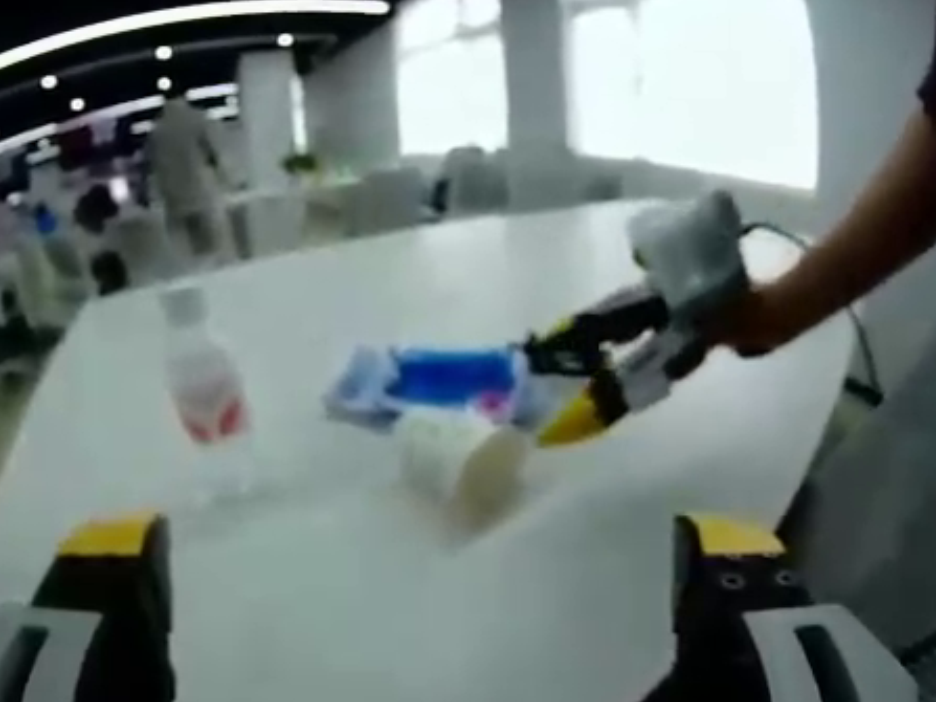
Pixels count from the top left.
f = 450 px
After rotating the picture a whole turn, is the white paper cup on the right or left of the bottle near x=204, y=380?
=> right
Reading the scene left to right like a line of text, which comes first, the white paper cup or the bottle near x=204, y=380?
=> the bottle
